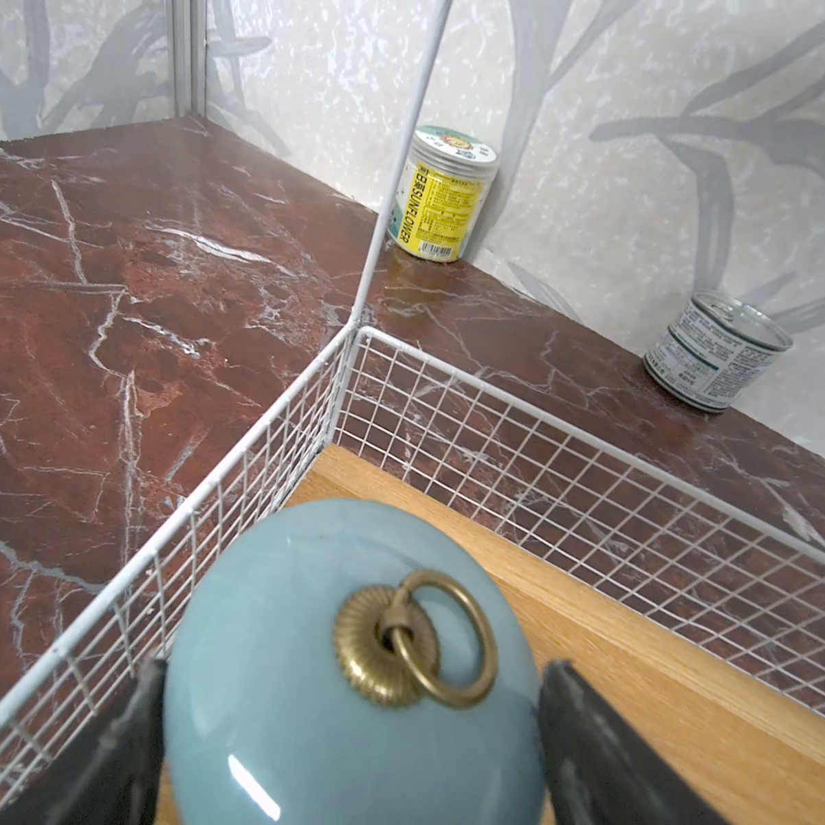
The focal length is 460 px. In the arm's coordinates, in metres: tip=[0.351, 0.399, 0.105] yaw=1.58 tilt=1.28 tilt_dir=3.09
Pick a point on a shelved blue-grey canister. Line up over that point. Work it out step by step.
Shelved blue-grey canister: at (301, 740)
Where the gripper would land: (355, 681)
Error right in the picture: about -0.011 m
Error up in the picture: about -0.013 m
Picture right, in the arm's axes = (cos(yaw), sin(yaw)) = (cos(1.58), sin(1.58)) = (-0.009, 1.000)
Picture up, in the arm's axes = (-sin(yaw), cos(yaw)) = (-1.000, -0.009)
Move = error right * picture right + error up * picture up = -0.011 * (-0.009, 1.000) + (-0.013) * (-1.000, -0.009) = (0.013, -0.011) m
New position = tip + move = (0.351, 0.399) + (0.013, -0.011) = (0.364, 0.388) m
Length of the move = sqrt(0.013^2 + (-0.011)^2) = 0.017 m
Already lined up (within 0.02 m)? 0.017 < 0.02, so yes
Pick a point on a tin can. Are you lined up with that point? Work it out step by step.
Tin can: at (722, 342)
Where the gripper would land: (355, 681)
Error right in the picture: about 0.288 m
Error up in the picture: about 0.255 m
Picture right, in the arm's axes = (cos(yaw), sin(yaw)) = (cos(1.58), sin(1.58)) = (-0.009, 1.000)
Picture up, in the arm's axes = (-sin(yaw), cos(yaw)) = (-1.000, -0.009)
Move = error right * picture right + error up * picture up = 0.288 * (-0.009, 1.000) + 0.255 * (-1.000, -0.009) = (-0.258, 0.286) m
New position = tip + move = (0.351, 0.399) + (-0.258, 0.286) = (0.093, 0.685) m
Length of the move = sqrt((-0.258)^2 + 0.286^2) = 0.385 m
Lined up (within 0.02 m)? 0.385 >= 0.02, so no
